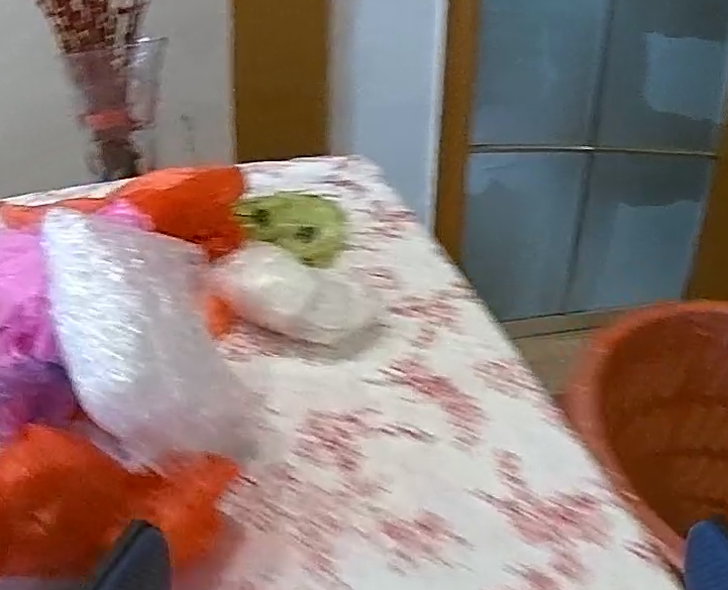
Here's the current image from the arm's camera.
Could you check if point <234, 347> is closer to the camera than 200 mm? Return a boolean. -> False
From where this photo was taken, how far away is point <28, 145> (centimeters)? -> 95.6 cm
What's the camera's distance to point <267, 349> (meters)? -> 0.335 m
